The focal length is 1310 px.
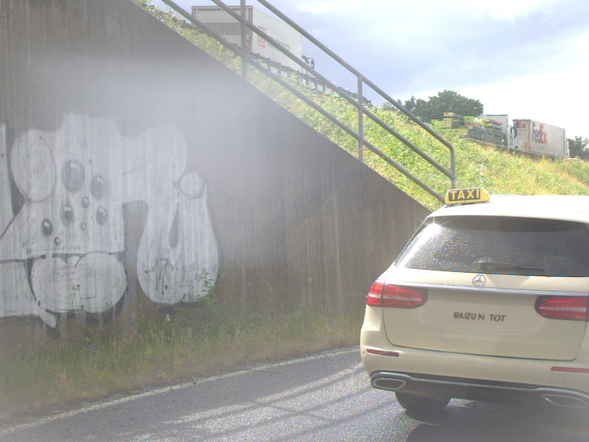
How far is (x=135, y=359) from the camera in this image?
11.4 metres

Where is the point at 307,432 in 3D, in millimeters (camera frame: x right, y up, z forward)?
(80, -1306, 8184)

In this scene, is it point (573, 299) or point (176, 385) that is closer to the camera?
point (573, 299)

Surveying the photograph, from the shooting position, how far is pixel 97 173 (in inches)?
503

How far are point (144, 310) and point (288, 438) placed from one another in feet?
18.0

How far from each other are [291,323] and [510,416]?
22.8 feet

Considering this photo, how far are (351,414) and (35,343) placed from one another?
482 centimetres

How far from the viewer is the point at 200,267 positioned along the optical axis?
14009mm

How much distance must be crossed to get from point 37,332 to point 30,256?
27.1 inches

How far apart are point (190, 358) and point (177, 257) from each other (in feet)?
8.03

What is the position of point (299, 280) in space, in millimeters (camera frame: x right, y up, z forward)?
(56, -686, 15213)

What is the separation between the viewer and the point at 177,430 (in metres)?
8.14

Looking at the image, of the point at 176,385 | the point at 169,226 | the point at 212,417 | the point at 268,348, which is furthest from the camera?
the point at 169,226

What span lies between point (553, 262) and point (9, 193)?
5.89 meters

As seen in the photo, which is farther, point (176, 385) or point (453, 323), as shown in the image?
point (176, 385)

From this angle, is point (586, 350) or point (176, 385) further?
point (176, 385)

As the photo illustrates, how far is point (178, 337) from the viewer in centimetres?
1342

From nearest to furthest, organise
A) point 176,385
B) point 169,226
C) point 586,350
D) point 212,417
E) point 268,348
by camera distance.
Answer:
point 586,350, point 212,417, point 176,385, point 268,348, point 169,226

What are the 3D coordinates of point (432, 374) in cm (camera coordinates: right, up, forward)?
(79, -87, 753)

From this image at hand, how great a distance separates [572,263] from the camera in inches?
295

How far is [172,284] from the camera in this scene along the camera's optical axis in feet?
44.8

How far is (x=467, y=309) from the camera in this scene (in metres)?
7.60

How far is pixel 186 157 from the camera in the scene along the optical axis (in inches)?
546
